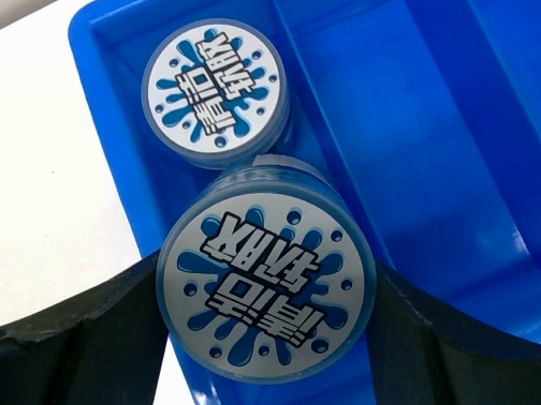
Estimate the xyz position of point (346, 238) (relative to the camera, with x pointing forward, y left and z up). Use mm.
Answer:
(111, -20, -10)

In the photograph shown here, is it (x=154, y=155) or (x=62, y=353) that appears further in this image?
(x=154, y=155)

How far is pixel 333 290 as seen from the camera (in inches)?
4.49

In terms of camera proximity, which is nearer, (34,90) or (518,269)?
(518,269)

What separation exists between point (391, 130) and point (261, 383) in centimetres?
17.3

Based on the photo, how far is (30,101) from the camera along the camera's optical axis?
279 mm

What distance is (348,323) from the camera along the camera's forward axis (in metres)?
0.116

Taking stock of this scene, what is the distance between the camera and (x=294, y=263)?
0.370 ft

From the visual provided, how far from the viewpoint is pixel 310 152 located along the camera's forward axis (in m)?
0.247

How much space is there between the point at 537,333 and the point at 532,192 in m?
0.080

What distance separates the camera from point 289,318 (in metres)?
0.117

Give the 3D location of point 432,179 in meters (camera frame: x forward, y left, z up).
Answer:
(0.240, -0.093, 0.013)

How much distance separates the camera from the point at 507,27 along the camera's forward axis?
24.9cm

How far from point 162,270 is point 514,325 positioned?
0.431 feet

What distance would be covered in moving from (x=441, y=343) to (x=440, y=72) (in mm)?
219

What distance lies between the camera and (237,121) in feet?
0.598

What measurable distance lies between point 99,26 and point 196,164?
0.072 metres

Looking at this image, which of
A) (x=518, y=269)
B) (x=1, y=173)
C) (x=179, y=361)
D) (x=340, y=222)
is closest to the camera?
(x=340, y=222)

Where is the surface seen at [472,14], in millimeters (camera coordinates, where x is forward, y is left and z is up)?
(195, -94, 88)

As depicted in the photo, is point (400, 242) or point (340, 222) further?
point (400, 242)

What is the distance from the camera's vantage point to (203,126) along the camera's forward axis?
184mm

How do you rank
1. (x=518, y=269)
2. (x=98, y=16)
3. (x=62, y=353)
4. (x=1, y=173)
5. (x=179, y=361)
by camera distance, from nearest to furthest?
(x=62, y=353), (x=179, y=361), (x=98, y=16), (x=518, y=269), (x=1, y=173)

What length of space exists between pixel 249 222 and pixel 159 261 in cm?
2.7
